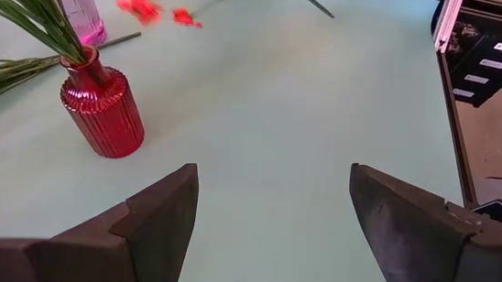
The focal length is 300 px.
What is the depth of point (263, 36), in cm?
46.8
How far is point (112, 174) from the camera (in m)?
0.314
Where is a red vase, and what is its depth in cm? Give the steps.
Location: (95, 92)
Edge pixels: (74, 119), (128, 85)
Apparent size = sqrt((128 - 74)^2 + (119 - 85)^2) = 64 px
Real size: about 5.7 cm
Distance = focal length * real size / apparent size = 300 * 5.7 / 64 = 26.7 cm
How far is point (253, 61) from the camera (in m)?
0.432
